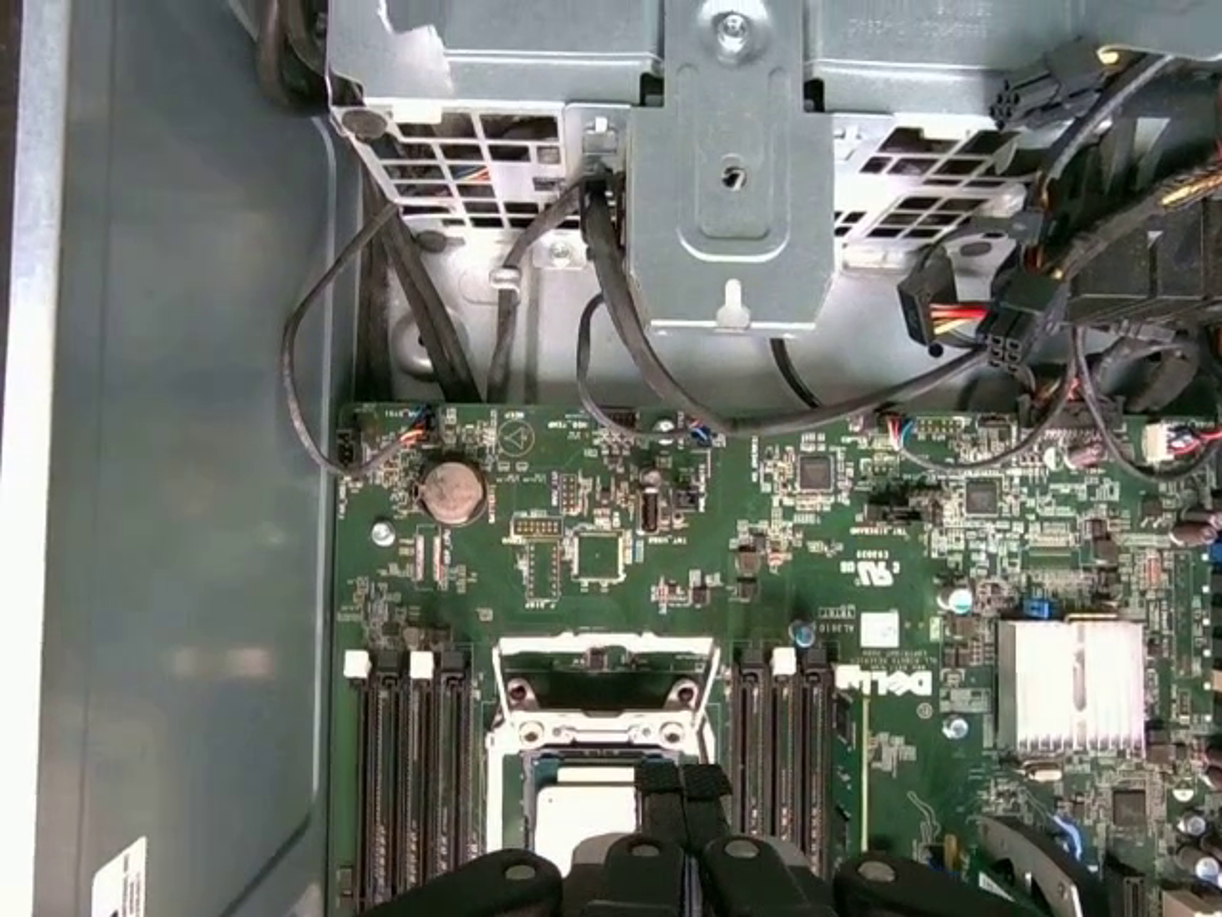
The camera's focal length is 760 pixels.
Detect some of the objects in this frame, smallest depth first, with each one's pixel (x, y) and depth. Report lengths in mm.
black cable: [1146, 69], 168 mm
black cable connector: [1068, 79], 168 mm
black cable connector: [1030, 306], 172 mm
gray metal bracket: [730, 203], 178 mm
black cable: [273, 54], 186 mm
black cable: [552, 216], 240 mm
black cable: [386, 214], 244 mm
silver heat sink: [1064, 688], 246 mm
black memory slot: [379, 702], 247 mm
black memory slot: [453, 791], 249 mm
black cable: [1089, 394], 250 mm
black memory slot: [814, 765], 250 mm
black memory slot: [787, 707], 251 mm
green motherboard: [875, 650], 256 mm
black cable: [778, 346], 263 mm
black cable: [451, 367], 266 mm

